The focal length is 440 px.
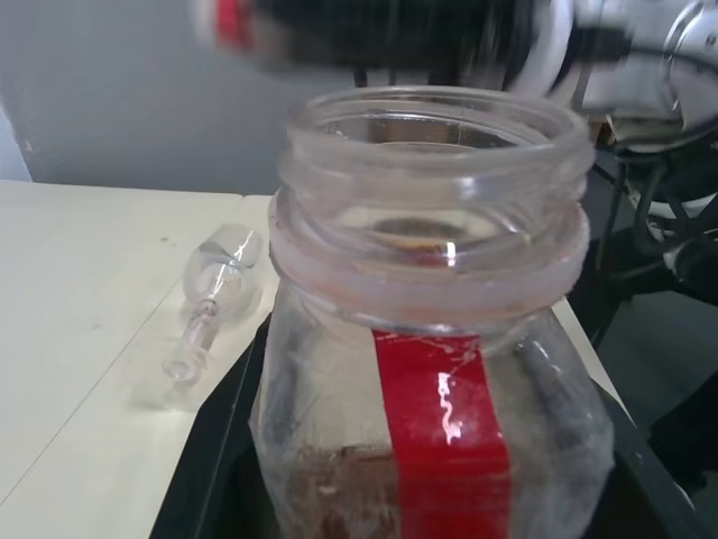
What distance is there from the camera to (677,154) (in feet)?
0.847

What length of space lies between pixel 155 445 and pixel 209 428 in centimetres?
26.2

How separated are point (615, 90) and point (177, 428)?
32.1 cm

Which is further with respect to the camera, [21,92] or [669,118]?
[21,92]

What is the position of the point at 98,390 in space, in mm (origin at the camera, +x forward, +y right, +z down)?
(323, -192, 88)

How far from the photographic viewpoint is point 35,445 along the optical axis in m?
0.282

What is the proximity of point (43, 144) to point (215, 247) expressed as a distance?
0.516 m

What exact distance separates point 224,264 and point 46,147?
52.8 cm

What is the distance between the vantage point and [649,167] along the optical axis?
0.264 meters

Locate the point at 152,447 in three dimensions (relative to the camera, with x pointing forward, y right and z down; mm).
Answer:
(284, -134, 115)

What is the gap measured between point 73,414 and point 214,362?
0.326 ft

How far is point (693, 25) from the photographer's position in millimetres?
192

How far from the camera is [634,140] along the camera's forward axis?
0.248 metres

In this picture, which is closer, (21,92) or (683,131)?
(683,131)

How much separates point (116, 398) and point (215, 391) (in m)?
0.298

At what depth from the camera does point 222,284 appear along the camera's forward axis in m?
0.368

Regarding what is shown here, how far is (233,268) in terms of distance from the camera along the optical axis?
1.237 ft

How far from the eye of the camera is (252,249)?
0.400 meters

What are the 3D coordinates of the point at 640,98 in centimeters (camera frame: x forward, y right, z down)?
(21.3, 13.7, -8.4)

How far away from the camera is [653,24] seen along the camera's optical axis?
18.8 cm
